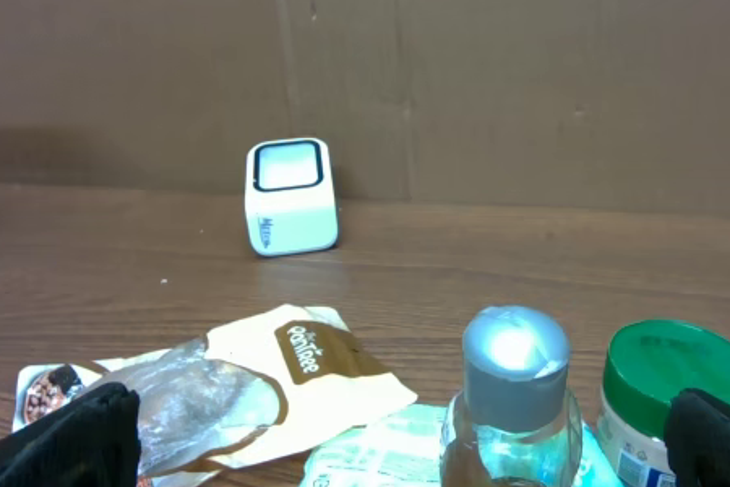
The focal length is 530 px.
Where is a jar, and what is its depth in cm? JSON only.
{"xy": [670, 357], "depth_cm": 25.9}
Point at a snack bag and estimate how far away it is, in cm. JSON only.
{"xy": [266, 385], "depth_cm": 33.4}
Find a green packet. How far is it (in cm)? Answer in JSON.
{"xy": [372, 471], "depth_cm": 27.5}
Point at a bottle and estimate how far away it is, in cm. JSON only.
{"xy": [511, 430], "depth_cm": 14.8}
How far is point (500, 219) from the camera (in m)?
0.60
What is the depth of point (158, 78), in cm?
67.5
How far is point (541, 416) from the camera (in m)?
0.15
